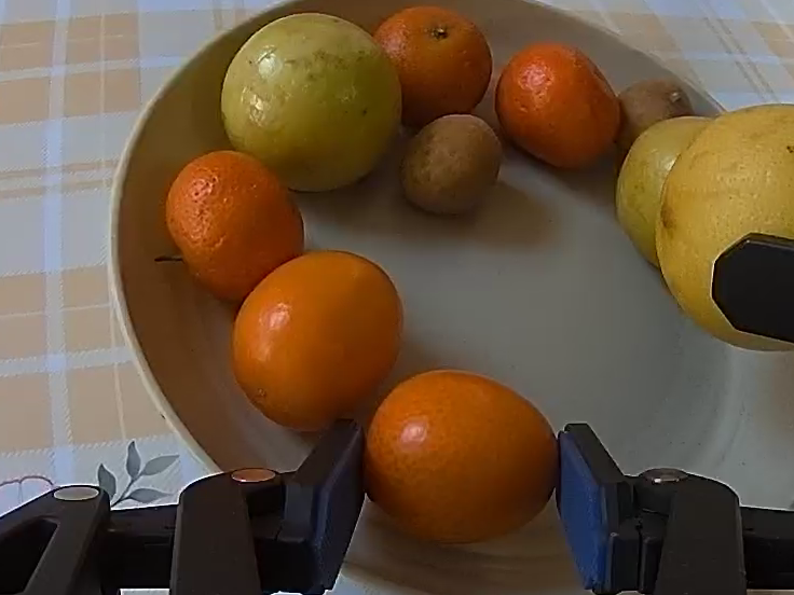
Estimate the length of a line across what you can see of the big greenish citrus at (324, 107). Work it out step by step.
Actual span ≈ 4.7 cm
Edges: (241, 46), (386, 152)
Span in pixels = √((386 − 241)² + (152 − 46)²) = 180 px
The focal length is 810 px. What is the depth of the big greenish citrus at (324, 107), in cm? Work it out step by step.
Depth = focal length × actual span / span in pixels = 810 × 4.7 / 180 = 21.1 cm
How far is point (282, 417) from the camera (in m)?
0.162
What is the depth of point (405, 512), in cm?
13.9
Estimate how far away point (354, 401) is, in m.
0.164
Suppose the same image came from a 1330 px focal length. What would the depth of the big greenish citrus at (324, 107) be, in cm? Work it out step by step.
Depth = focal length × actual span / span in pixels = 1330 × 4.7 / 180 = 34.7 cm
